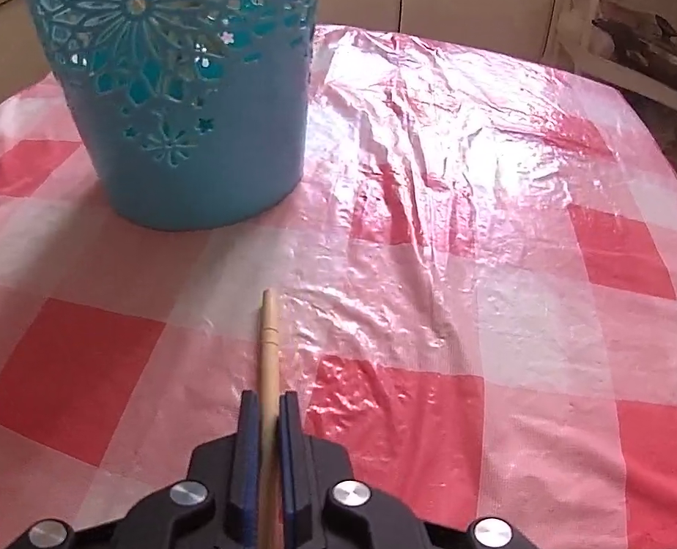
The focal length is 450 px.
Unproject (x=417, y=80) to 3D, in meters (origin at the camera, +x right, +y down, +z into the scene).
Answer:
(0.059, -0.136, 0.295)

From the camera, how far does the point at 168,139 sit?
0.145 m

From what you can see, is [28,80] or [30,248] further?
[28,80]

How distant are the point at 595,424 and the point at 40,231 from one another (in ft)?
0.790

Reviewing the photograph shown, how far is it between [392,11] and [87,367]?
1094 mm

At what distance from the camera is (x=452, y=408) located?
132mm

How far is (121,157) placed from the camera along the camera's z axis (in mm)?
152

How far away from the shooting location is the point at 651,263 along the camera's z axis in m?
0.186

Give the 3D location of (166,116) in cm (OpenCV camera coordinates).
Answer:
(-5.6, -5.4, 13.7)

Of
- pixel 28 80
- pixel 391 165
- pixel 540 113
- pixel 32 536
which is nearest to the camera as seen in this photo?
pixel 32 536

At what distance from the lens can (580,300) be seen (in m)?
0.167

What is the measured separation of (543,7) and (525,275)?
39.89 inches

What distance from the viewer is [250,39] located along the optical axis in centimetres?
12.9

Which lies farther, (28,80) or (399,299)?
(28,80)

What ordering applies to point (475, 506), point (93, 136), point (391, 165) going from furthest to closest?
point (391, 165)
point (93, 136)
point (475, 506)

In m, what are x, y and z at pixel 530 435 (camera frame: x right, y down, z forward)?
(0.062, 0.049, 0.126)

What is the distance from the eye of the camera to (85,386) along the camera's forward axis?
4.99 inches

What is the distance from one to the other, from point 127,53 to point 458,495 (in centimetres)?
16.4

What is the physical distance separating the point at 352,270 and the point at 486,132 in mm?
144

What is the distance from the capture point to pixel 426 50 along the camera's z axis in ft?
1.114

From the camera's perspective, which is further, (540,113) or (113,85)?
(540,113)

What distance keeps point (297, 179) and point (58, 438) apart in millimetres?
145

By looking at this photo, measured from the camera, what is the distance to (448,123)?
255 millimetres
